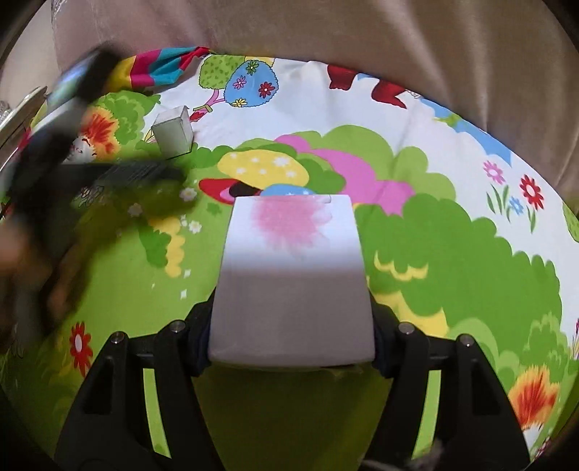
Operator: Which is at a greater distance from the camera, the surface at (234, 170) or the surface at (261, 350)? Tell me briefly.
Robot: The surface at (234, 170) is deeper.
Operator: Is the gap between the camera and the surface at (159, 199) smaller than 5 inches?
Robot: no
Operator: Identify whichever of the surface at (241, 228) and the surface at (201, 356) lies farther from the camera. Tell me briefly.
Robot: Looks like the surface at (241, 228).
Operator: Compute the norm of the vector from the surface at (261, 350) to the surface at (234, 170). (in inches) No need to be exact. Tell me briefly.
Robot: Straight line: 6 inches.
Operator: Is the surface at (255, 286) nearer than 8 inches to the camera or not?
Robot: yes
